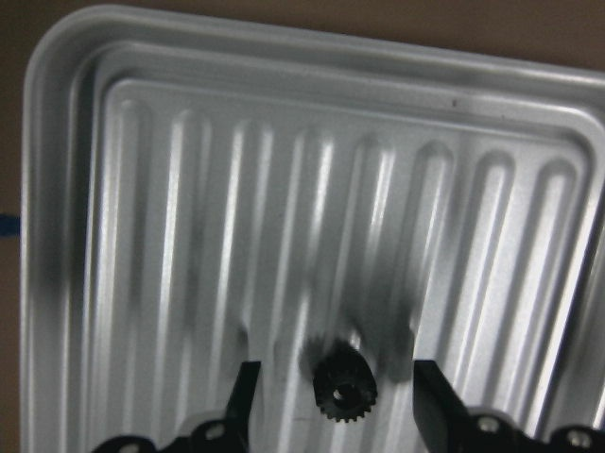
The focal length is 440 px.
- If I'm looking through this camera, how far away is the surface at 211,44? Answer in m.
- That's 0.138 m.
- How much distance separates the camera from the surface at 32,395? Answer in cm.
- 15.6 cm.
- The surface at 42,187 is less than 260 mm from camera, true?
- Yes.
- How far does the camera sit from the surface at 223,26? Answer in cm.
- The camera is 13.4 cm from the surface at 223,26.
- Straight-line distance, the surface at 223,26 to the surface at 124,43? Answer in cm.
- Roughly 3.3 cm.
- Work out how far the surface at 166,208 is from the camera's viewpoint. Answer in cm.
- The surface at 166,208 sits about 15.0 cm away.
